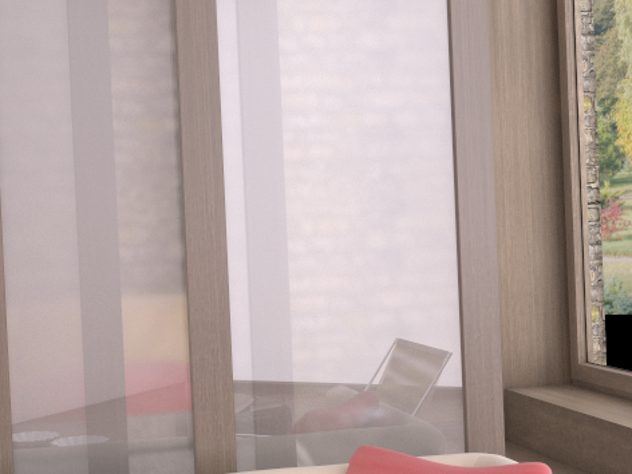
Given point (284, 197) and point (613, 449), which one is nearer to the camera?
point (284, 197)

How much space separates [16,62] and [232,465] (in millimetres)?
1108

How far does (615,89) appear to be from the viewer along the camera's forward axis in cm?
526

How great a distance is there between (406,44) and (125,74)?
0.71 metres

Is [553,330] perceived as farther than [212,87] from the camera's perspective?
Yes

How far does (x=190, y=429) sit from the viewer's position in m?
2.93

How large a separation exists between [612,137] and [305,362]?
110 inches

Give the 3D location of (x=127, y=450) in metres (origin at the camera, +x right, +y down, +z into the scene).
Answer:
(-0.46, 0.52, 2.88)

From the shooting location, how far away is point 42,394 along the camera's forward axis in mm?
2829

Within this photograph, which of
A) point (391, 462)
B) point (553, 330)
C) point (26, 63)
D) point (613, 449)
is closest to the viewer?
point (391, 462)

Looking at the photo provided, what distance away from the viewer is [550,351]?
5743 millimetres

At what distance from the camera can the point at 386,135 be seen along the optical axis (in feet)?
9.86

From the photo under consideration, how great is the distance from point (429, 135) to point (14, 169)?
104 centimetres

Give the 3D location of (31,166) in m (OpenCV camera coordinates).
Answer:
(-0.69, -0.17, 2.82)

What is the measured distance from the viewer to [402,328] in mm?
3016

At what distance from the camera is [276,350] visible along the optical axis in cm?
293

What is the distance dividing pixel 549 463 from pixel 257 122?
9.09ft

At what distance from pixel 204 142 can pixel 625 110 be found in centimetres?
282

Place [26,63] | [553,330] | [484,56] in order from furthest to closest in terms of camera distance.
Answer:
[553,330], [484,56], [26,63]

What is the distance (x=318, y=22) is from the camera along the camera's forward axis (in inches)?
116

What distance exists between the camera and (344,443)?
9.78 ft

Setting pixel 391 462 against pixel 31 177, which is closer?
pixel 391 462

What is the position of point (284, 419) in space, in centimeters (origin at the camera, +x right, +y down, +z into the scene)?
(-8, 45, 294)
